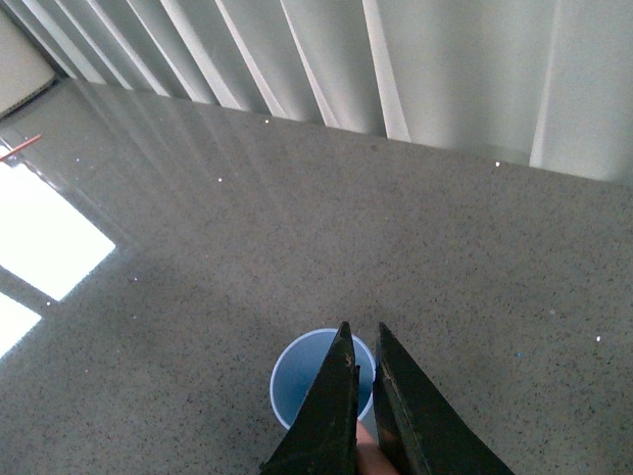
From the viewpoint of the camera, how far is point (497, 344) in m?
0.356

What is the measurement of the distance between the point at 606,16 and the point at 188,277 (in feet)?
1.699

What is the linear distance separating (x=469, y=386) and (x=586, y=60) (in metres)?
0.299

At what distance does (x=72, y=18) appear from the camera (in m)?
0.957

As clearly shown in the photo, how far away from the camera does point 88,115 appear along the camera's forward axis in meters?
1.124

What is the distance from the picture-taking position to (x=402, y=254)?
458mm

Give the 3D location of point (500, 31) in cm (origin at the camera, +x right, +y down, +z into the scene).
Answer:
(18.8, -21.1, 41.4)

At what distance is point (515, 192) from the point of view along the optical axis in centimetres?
45.9

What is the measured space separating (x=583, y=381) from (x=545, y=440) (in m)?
0.057

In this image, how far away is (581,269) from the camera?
1.228 feet

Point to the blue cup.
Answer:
[301, 377]

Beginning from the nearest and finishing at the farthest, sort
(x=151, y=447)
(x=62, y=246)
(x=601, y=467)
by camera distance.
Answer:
(x=601, y=467)
(x=151, y=447)
(x=62, y=246)

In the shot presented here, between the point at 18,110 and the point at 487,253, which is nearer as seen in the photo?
the point at 487,253

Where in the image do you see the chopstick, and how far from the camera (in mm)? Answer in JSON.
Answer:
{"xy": [367, 453], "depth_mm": 79}

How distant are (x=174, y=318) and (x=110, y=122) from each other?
74.6 cm

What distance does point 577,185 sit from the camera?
43.5 cm

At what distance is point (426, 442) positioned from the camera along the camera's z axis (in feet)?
0.204

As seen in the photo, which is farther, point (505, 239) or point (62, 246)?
point (62, 246)

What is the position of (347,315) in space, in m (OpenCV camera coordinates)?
(0.033, 0.083, 0.431)
